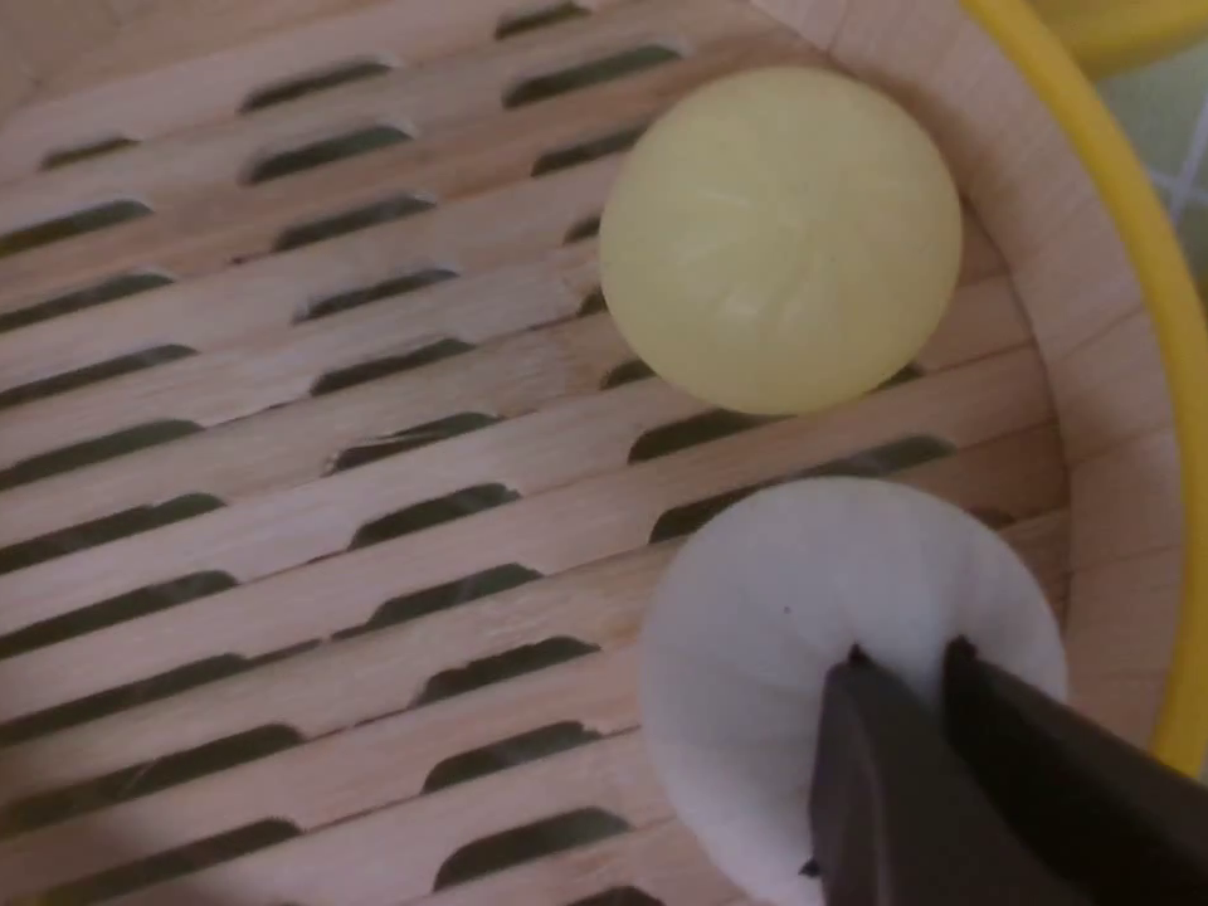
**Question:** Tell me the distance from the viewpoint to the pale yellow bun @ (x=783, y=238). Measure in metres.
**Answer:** Roughly 0.167 metres.

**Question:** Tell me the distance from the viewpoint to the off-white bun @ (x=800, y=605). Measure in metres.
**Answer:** Roughly 0.118 metres.

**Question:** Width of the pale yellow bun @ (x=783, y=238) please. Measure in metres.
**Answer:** About 0.055 metres.

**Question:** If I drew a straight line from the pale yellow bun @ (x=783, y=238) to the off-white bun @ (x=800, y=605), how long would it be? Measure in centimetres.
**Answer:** Around 7.0 centimetres, point to point.

